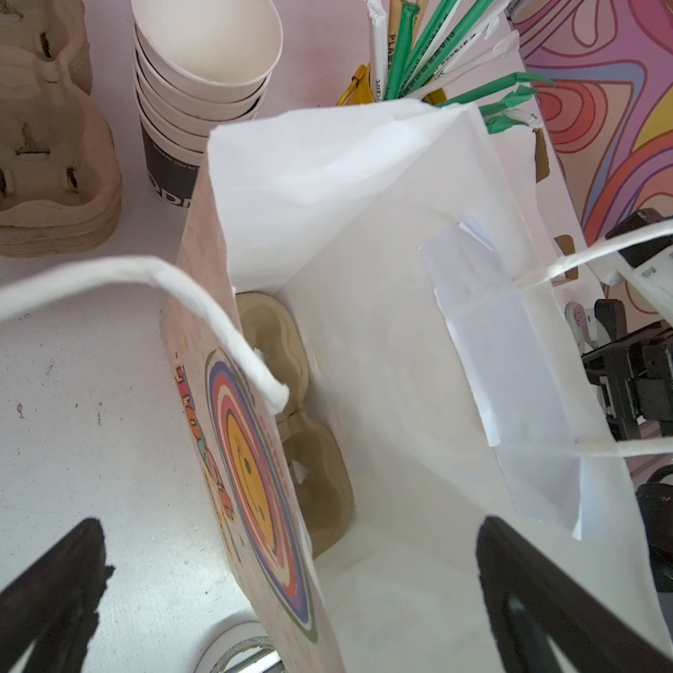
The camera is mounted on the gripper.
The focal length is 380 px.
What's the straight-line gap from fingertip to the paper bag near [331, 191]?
14.3 centimetres
